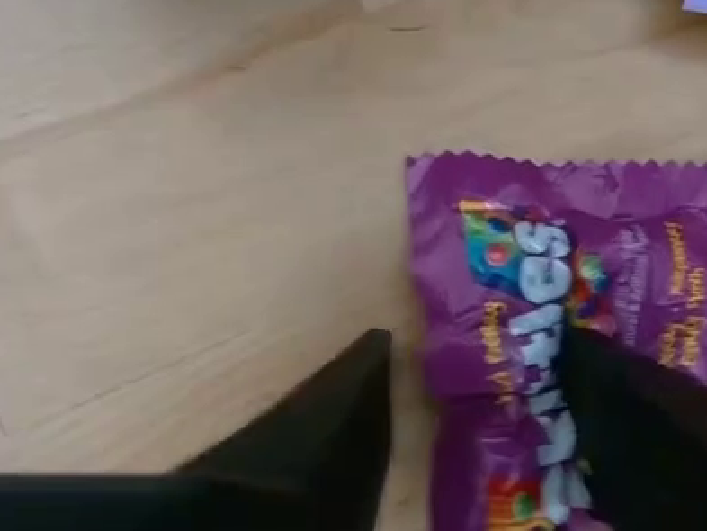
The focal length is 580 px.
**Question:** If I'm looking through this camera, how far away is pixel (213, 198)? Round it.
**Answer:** about 10 cm

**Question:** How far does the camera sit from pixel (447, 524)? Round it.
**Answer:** about 9 cm

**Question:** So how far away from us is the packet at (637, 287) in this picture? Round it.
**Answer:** about 9 cm

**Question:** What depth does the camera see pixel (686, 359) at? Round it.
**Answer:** about 9 cm

